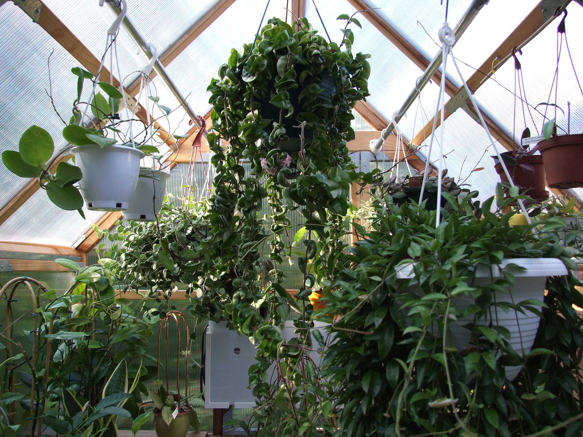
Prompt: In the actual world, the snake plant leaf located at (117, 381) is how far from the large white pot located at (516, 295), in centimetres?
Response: 114.2 centimetres.

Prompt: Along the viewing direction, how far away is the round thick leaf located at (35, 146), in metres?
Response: 0.918 metres.

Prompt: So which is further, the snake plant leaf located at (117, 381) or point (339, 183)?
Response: The snake plant leaf located at (117, 381).

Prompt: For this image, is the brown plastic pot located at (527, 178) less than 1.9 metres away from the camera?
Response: Yes.

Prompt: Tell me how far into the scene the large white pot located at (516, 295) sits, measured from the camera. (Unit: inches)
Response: 28.5 inches.

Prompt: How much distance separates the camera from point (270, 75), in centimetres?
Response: 96.4 centimetres.

